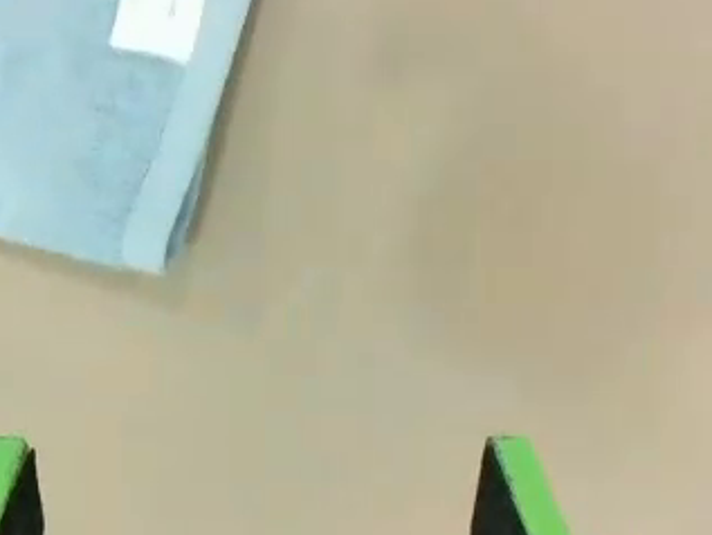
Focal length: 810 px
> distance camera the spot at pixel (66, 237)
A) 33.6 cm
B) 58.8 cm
A
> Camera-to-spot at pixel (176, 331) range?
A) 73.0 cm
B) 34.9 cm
B
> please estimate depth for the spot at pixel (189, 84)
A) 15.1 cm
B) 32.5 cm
B
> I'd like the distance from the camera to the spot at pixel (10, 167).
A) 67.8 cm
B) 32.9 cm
B
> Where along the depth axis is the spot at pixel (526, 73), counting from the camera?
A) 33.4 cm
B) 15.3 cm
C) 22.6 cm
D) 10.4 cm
A
